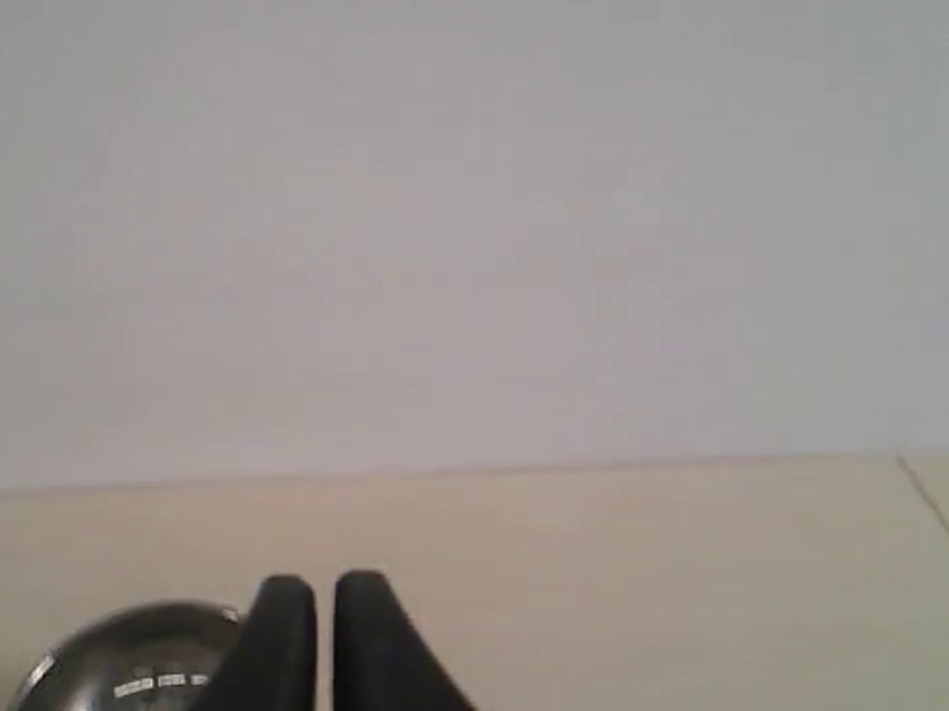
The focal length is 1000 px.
To center the smooth steel bowl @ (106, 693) on the tool axis, the gripper moves 10.6 cm to the left and 24.4 cm down.
Measured along the approach axis, the fingertips are short of the smooth steel bowl by 30.6 cm.
